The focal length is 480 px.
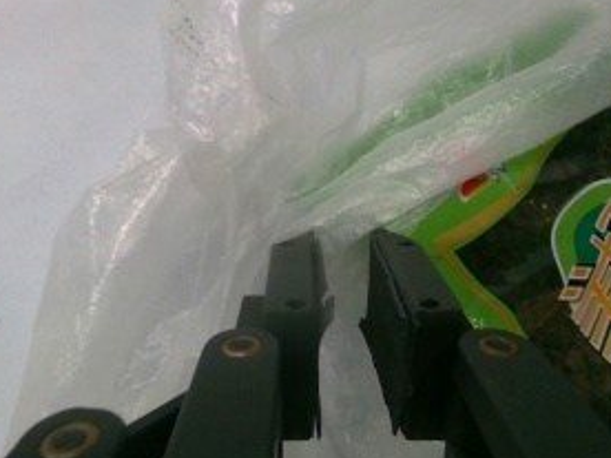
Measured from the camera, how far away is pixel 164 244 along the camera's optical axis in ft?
0.332

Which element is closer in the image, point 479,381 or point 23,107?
point 479,381

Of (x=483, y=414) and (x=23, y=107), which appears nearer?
(x=483, y=414)

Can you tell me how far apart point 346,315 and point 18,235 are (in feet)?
0.270

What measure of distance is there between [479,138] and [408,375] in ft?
0.183

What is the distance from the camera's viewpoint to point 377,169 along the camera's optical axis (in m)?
0.102

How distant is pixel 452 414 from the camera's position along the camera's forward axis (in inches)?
2.93

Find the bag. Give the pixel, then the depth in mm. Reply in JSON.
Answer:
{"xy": [193, 231], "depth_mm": 103}

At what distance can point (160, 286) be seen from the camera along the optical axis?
0.327 ft

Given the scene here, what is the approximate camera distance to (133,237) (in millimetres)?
101

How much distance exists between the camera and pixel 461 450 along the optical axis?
7.1 cm

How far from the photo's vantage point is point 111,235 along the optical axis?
101 mm

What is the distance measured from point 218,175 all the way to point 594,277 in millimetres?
84

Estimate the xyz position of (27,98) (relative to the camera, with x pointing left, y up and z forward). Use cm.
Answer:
(7.4, 3.5, 12.6)

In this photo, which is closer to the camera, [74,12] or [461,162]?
[461,162]

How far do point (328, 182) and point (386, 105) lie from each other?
29mm

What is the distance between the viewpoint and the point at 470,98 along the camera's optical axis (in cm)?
11.0

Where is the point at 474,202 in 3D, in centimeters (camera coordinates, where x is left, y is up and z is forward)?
(-3.6, 0.6, 10.2)
